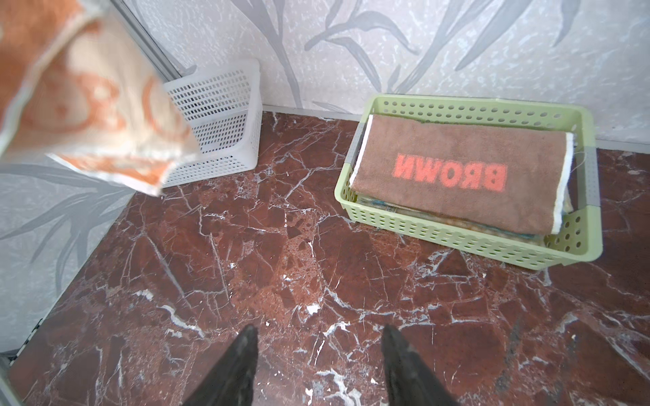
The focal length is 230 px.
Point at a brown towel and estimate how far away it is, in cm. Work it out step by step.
Location: (481, 174)
Edges: (457, 217), (465, 125)
Span in the image = √((465 - 457)² + (217 - 125)²) = 92 px
True span ≈ 13.2 cm
Distance = focal length · true span / span in the image = 230 · 13.2 / 92 = 33.0 cm
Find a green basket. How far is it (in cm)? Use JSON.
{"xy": [576, 246], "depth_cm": 25.6}
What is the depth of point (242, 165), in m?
0.489
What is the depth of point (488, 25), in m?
0.323
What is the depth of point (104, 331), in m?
0.440
